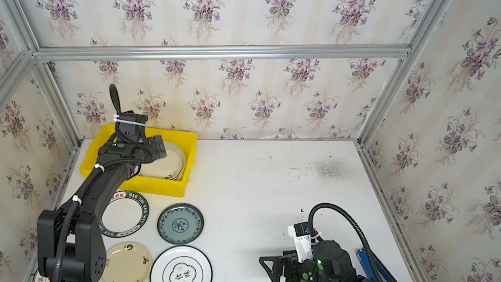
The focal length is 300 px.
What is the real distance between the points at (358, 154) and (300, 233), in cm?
67.6
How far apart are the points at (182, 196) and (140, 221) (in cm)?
16.6
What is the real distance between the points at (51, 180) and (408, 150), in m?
1.26
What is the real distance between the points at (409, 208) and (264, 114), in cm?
61.0
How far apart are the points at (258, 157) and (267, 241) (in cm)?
36.1
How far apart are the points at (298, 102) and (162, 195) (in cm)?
62.9
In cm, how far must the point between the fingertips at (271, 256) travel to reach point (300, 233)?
12.9
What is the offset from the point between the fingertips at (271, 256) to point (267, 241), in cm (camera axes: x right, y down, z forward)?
1.4, -0.3, 14.7
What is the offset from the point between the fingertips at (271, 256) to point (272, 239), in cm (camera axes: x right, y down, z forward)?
3.3, -1.0, 14.7
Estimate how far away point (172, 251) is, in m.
0.91
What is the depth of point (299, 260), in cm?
72.3
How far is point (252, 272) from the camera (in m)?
0.86
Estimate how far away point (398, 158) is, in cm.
109.1
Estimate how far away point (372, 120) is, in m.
1.21
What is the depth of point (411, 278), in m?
0.90
